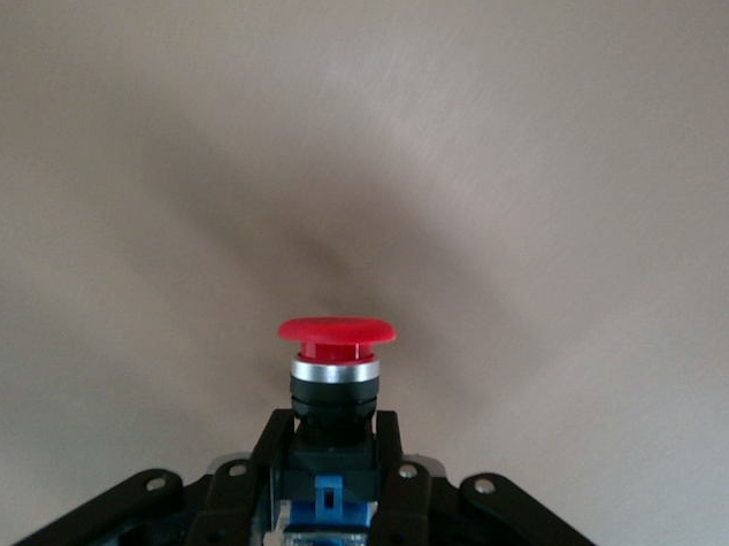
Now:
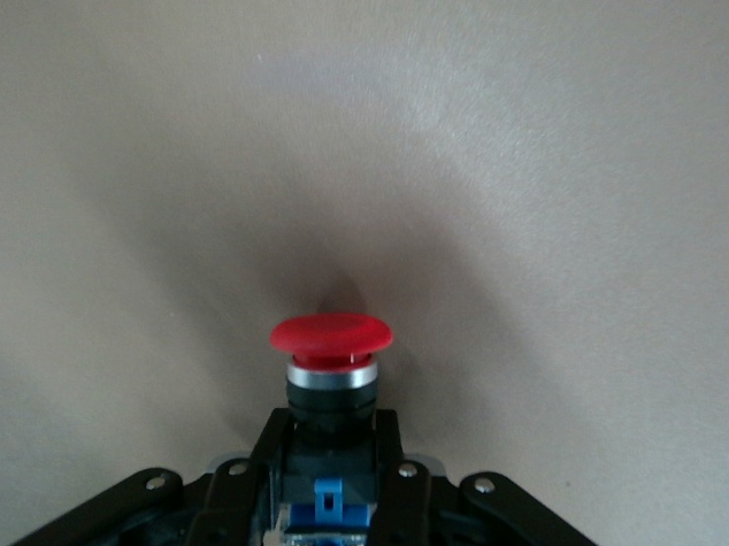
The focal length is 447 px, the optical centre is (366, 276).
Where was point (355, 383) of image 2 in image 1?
moved
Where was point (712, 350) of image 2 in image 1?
[536, 450]
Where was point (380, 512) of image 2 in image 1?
on the gripper
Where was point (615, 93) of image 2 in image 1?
[452, 323]
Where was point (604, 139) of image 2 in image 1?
[451, 347]
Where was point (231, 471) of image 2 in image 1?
on the gripper
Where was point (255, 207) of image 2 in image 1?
[251, 406]
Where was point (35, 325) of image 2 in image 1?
hidden
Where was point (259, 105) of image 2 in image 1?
[243, 351]
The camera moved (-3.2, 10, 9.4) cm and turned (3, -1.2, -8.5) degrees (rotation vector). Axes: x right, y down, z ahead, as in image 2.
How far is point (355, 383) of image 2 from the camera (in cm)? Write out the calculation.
In image 1: it moved, so can't triangulate
Depth ≈ 13.6 cm
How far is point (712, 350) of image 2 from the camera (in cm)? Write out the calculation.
In image 1: (536, 450)
Lens distortion: small
With the camera's turn undone = (536, 450) rotated by (-3, 1.2, 8.5) degrees = (521, 504)
Shift in x = 521 - 712 = -191 px
Pixels from centre = 521 - 366 = 155 px
Depth = (focal length · move right - pixels from centre · move ahead) / shift = (447 · (-3.2) - 155 · 9.4) / (-191) = (-1430.4 - 1457) / (-191) = -2887.4 / (-191) = 15.1 cm
